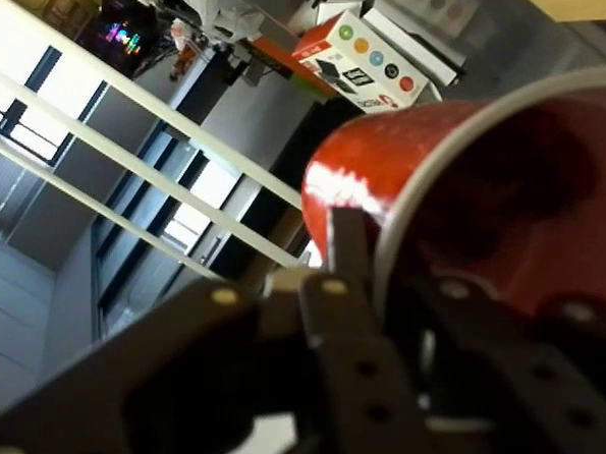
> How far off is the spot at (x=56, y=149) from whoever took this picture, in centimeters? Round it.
490
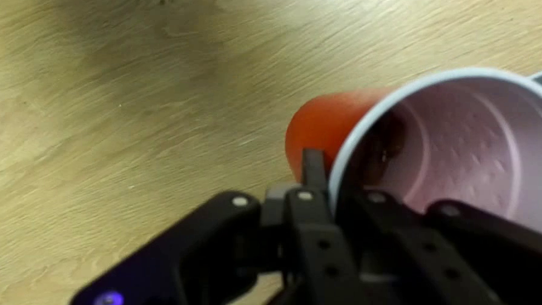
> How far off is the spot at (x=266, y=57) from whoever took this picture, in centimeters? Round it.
36
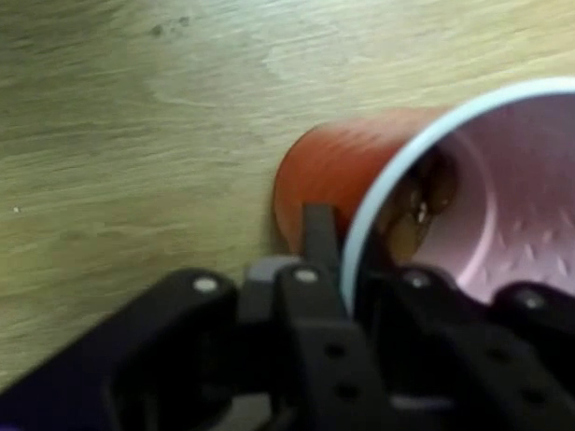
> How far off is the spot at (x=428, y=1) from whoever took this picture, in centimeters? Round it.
29
